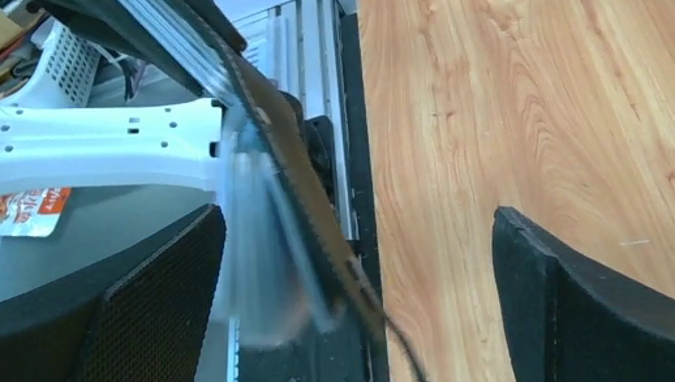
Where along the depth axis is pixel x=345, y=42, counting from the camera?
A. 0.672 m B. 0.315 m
A. 0.672 m
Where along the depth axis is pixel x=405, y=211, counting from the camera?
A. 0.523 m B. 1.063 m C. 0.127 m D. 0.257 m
A. 0.523 m
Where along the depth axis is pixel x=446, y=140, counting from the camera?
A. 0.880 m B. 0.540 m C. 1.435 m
B. 0.540 m
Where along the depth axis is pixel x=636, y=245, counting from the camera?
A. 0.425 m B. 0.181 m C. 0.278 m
A. 0.425 m
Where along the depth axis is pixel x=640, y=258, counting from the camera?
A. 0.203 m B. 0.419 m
B. 0.419 m
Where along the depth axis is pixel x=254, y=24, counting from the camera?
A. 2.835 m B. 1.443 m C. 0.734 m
C. 0.734 m
